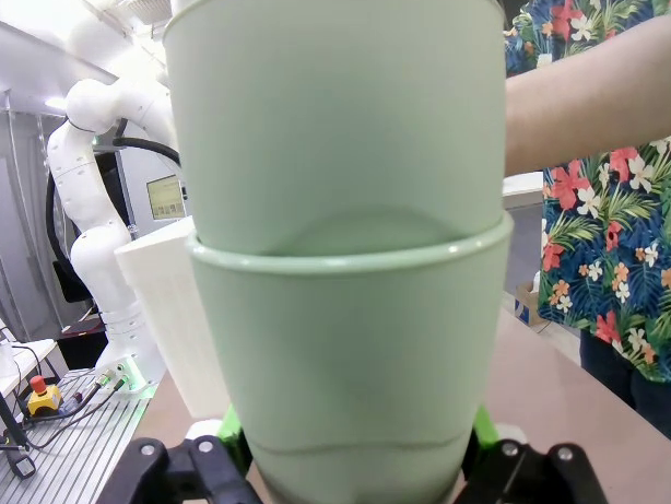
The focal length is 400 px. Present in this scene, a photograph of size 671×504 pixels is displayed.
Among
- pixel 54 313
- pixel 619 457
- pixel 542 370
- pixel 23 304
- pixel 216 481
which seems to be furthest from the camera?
pixel 54 313

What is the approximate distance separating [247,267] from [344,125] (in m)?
0.031

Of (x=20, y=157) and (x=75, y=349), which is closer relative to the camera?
(x=75, y=349)

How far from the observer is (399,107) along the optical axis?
0.202ft

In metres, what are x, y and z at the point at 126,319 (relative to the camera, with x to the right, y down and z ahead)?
(-0.487, 0.153, 0.812)

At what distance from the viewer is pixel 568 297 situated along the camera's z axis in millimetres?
574

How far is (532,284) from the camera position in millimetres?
2179

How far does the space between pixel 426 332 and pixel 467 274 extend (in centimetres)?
1.4

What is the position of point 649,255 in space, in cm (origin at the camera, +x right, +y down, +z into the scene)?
(41.8, -0.1, 40.3)

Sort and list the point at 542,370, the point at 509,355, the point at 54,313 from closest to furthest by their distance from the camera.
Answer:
1. the point at 542,370
2. the point at 509,355
3. the point at 54,313

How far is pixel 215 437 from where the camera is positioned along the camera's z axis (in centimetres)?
9.8

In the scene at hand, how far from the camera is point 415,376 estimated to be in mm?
77

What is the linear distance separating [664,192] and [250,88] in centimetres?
53.1

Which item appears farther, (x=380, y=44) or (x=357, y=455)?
(x=357, y=455)

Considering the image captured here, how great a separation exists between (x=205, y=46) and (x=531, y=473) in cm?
12.3

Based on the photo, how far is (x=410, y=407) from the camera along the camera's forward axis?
0.261ft

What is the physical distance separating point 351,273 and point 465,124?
0.034 m

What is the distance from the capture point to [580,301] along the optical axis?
1.802 feet

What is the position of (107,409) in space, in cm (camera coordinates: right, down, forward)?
(-54.2, 36.8, 76.7)

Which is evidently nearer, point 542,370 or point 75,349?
point 542,370

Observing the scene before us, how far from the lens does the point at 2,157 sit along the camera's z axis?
3.124 metres

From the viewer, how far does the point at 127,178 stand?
366.5cm
